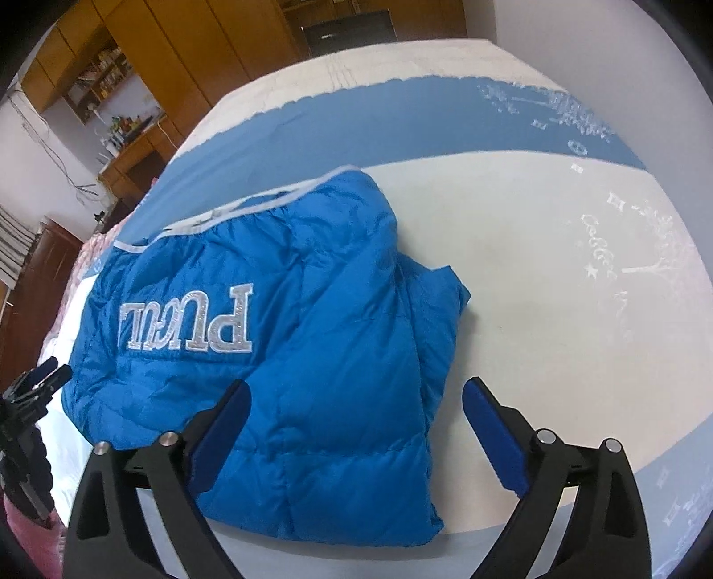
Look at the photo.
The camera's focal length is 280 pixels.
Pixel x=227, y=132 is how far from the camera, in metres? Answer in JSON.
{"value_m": 0.471}
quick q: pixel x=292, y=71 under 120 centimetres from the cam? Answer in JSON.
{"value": true}
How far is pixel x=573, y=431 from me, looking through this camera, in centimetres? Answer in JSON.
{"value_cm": 12.8}
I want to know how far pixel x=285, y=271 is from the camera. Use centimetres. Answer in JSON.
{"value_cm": 18.8}
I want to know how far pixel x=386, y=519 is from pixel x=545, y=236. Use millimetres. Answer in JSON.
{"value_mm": 244}
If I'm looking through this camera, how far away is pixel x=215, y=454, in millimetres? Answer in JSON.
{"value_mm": 71}
